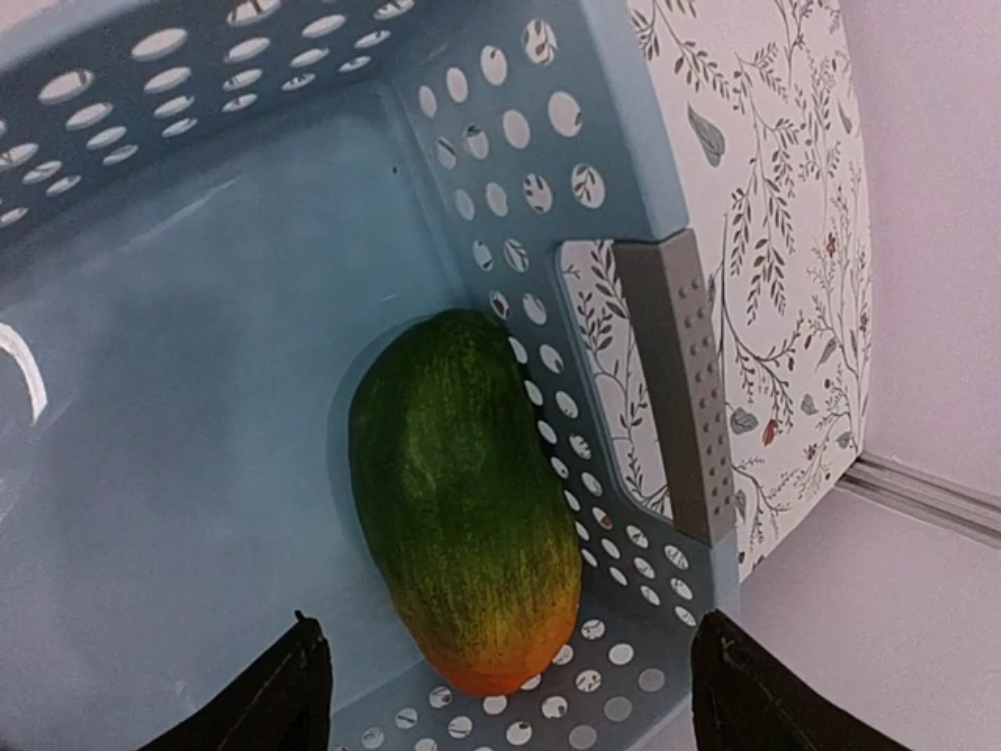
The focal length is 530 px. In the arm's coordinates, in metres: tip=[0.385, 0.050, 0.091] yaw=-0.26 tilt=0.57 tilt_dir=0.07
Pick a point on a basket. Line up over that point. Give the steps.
Basket: at (252, 186)
Going straight down, the gripper lands at: (432, 557)
Gap right in the picture ≈ -0.026 m
Gap up in the picture ≈ 0.090 m
Picture right, in the arm's axes = (cos(yaw), sin(yaw)) = (cos(-0.26), sin(-0.26)) = (0.966, -0.257)
Picture up, in the arm's axes = (-sin(yaw), cos(yaw)) = (0.257, 0.966)
Move = gap right · picture right + gap up · picture up = -0.026 · (0.966, -0.257) + 0.090 · (0.257, 0.966) = (-0.002, 0.094) m
Target = tip + move = (0.385, 0.050) + (-0.002, 0.094) = (0.383, 0.144) m
Distance to move = √((-0.002)² + 0.094²) = 0.094 m
Lined up before the move (within 0.02 m)? 0.094 ≥ 0.02, so no
